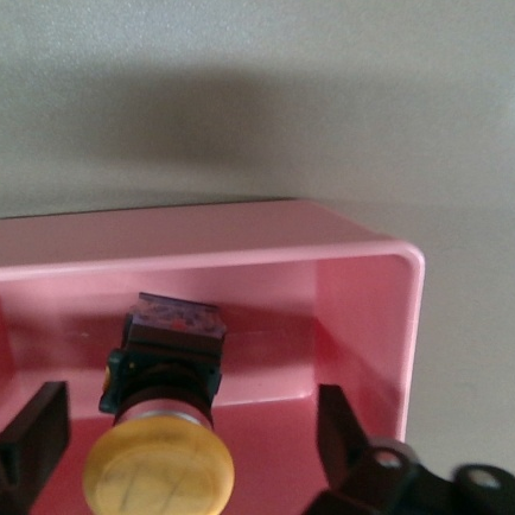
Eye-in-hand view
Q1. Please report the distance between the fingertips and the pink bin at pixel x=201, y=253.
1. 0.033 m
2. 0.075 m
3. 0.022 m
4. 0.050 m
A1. 2. 0.075 m

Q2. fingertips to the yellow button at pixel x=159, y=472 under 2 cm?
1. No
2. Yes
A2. 1. No

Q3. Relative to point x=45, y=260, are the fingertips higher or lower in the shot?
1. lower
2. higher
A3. 1. lower

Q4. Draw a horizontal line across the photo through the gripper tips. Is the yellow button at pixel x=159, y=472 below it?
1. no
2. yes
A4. 2. yes

